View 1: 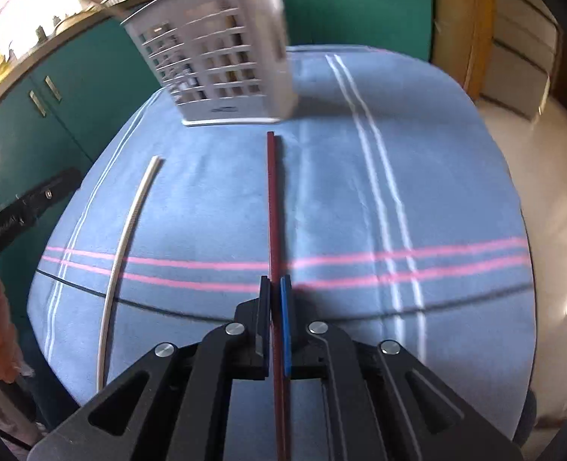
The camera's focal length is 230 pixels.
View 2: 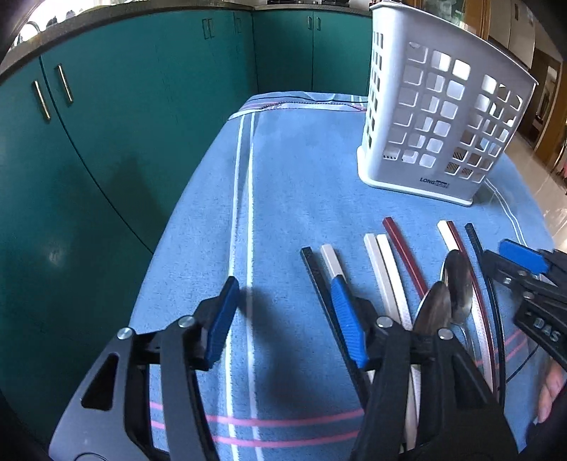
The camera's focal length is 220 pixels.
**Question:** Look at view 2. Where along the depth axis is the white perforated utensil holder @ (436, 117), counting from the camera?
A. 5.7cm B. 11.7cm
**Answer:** B

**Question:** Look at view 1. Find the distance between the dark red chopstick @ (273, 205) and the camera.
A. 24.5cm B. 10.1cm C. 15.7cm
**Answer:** C

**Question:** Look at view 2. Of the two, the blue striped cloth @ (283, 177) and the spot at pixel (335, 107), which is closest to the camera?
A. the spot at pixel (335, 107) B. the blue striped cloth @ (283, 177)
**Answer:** B

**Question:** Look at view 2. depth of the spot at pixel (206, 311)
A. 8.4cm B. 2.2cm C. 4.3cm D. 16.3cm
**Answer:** A

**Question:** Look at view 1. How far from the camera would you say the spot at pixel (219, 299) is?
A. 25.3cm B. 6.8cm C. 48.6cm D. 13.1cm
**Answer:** D

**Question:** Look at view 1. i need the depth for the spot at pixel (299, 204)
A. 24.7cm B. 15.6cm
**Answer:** B

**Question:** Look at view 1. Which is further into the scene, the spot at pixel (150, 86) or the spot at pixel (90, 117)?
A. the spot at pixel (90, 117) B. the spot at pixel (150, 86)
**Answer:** B

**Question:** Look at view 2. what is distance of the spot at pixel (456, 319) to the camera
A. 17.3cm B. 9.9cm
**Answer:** B

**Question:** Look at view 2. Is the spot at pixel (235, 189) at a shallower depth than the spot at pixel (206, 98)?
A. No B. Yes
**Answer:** B

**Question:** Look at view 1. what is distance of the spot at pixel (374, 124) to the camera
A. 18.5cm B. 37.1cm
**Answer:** A

